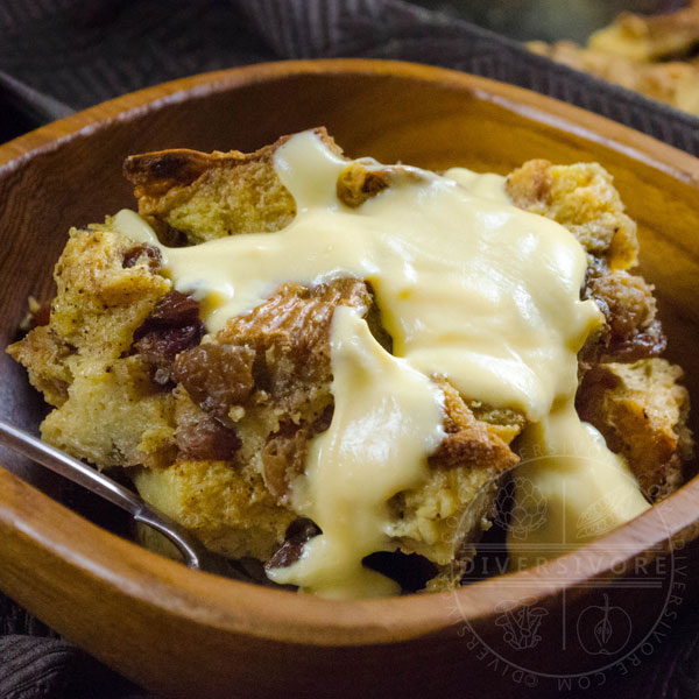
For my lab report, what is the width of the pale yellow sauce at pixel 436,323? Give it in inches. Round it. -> 3 inches
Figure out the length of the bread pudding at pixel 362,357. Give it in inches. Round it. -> 4 inches
